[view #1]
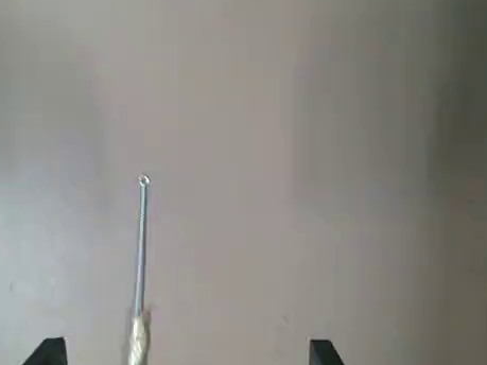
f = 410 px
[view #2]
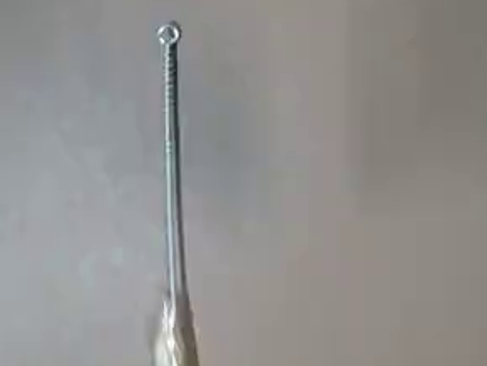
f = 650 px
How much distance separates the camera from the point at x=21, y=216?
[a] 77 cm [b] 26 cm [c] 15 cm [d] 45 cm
[b]
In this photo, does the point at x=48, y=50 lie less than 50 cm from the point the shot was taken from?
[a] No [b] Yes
[b]
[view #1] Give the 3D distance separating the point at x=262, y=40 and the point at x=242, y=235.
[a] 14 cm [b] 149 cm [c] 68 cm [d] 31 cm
[a]
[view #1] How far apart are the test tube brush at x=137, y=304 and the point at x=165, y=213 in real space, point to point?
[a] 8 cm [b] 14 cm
[a]
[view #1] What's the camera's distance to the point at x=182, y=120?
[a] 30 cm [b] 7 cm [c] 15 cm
[a]
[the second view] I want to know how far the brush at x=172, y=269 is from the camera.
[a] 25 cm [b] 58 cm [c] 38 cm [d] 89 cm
[a]
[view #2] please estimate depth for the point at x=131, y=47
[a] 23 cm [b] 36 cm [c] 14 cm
[a]
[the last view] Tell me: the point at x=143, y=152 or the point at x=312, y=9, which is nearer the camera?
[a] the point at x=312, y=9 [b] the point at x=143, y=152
[a]
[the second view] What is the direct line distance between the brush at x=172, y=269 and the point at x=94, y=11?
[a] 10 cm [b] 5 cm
[a]
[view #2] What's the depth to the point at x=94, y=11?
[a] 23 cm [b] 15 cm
[a]
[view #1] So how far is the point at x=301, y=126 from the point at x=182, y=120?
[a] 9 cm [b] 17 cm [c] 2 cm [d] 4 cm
[a]
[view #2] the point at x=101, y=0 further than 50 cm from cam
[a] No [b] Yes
[a]
